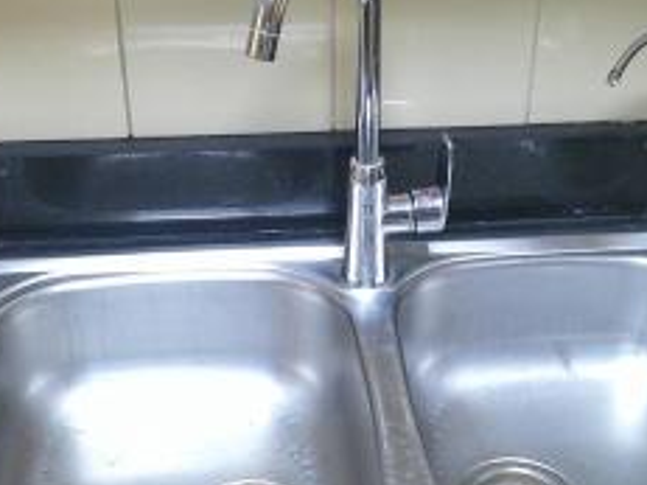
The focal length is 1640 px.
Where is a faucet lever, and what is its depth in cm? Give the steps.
Pixel: (424, 200)
Edge pixels: (401, 231), (455, 144)
Span in the image = √((455 - 401)² + (231 - 144)²) = 102 px
True span ≈ 8.9 cm
Distance = focal length · true span / span in the image = 1640 · 8.9 / 102 = 143.1 cm
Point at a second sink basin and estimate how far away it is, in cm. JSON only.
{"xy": [611, 416], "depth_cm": 150.2}
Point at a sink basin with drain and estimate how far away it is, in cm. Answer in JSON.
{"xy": [161, 444], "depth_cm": 145.2}
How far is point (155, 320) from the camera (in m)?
1.473
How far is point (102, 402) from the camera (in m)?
1.473
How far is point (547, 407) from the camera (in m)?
1.507
